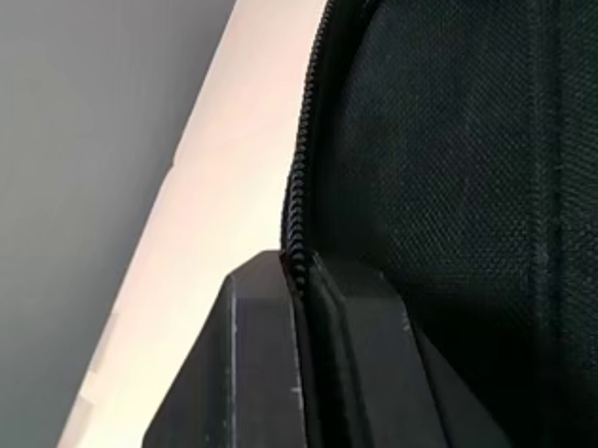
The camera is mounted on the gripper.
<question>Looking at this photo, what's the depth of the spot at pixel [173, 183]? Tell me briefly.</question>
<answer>Estimated at 27.3 inches.</answer>
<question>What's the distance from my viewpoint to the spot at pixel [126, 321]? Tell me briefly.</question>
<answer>25.5 inches, roughly.</answer>
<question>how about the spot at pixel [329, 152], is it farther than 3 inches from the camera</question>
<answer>yes</answer>
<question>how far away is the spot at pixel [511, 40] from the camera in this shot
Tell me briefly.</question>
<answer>Depth: 4.1 inches.</answer>
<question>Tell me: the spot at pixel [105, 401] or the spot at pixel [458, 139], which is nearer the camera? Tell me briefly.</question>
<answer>Going with the spot at pixel [458, 139].</answer>
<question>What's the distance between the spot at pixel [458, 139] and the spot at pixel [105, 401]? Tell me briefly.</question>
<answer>Straight line: 22.0 inches.</answer>
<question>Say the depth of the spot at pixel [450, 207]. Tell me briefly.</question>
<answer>Roughly 4.1 inches.</answer>
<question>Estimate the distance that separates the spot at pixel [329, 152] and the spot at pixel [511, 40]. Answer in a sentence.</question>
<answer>The distance is about 1.3 inches.</answer>
